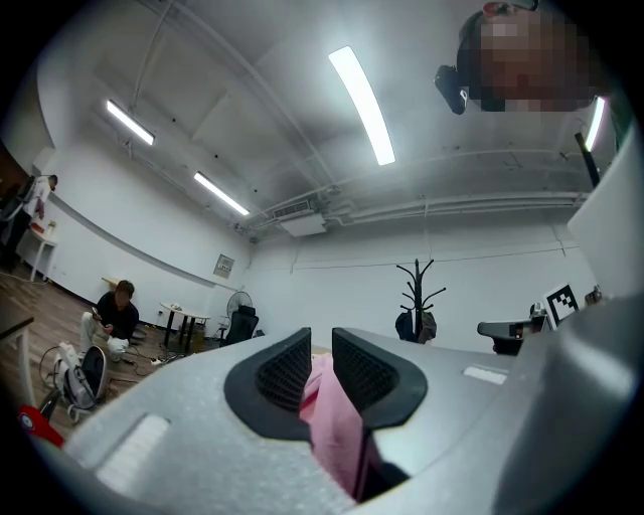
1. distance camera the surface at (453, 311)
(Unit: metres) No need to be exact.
1.62 m.
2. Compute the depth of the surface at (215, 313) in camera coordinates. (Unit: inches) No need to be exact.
139 in.
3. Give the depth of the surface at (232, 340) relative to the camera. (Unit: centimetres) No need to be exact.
227 cm.
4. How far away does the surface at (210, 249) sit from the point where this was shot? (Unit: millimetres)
3566 mm.
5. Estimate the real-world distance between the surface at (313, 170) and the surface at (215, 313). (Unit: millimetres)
4330 mm.
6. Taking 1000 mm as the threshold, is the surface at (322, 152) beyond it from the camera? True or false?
True.
